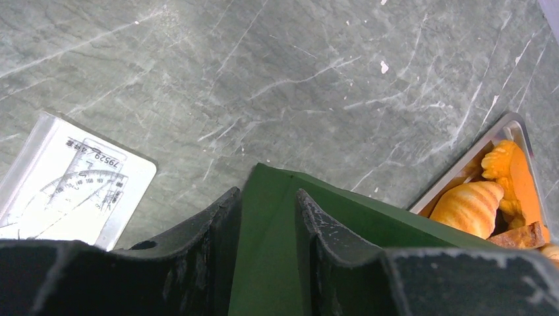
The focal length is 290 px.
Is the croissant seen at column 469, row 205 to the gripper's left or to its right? Right, judging by the image.
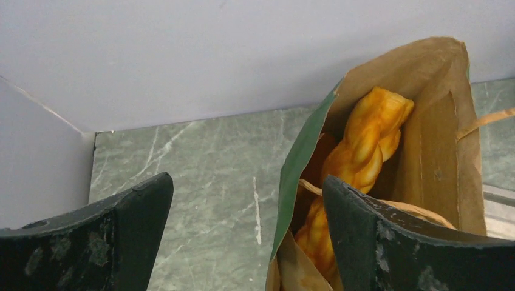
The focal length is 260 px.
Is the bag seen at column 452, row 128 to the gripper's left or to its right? Right, judging by the image.
